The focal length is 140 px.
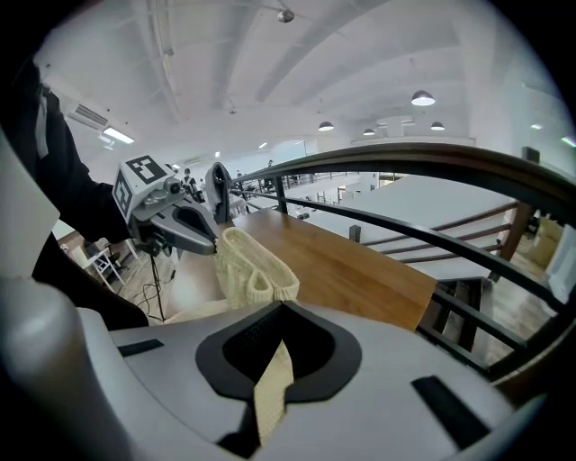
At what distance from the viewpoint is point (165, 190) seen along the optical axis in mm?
171

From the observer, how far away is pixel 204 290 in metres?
0.33

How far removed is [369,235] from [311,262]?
82.24 inches

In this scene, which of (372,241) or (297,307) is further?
(372,241)

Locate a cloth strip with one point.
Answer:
(271,392)

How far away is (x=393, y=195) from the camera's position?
138.3 centimetres

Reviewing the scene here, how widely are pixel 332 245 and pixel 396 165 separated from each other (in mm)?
295

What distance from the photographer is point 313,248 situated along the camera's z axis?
1.375 ft

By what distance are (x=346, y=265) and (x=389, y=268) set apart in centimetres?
10.8

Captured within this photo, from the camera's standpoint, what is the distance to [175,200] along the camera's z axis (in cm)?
19.0

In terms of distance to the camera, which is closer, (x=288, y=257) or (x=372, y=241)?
(x=288, y=257)

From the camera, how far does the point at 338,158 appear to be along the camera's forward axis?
42.0cm

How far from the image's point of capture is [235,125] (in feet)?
10.94

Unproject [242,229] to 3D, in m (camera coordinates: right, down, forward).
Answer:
(-0.228, -0.033, 0.699)

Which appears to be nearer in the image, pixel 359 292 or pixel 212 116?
pixel 359 292

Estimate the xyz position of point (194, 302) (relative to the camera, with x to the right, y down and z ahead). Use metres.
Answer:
(-0.235, 0.175, 0.292)

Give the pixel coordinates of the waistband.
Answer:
(253,266)

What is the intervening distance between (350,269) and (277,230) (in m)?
0.37

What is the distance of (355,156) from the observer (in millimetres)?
363
